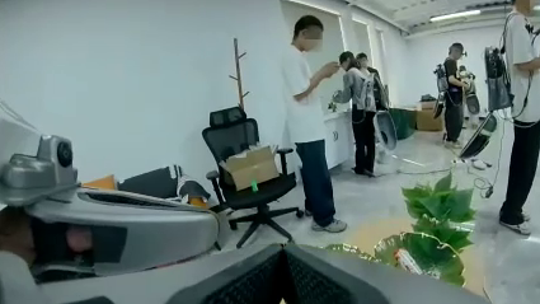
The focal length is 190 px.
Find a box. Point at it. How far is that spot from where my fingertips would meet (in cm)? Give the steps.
Where the fingertips would meet: pixel (274, 240), depth ≈ 10.7 cm
Box: pixel (254, 164), depth ≈ 141.6 cm
Ahead = object depth - fingertip depth = 141.6 - 10.7 = 130.9 cm
Right of the fingertips ≈ -22.6 cm
Down from the fingertips ≈ 5.7 cm
Straight-line distance = √(ahead² + right² + down²) = √(130.9² + (-22.6)² + 5.7²) = 133.0 cm
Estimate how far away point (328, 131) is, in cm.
220.2
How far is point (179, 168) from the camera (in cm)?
168.0
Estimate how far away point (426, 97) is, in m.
3.700
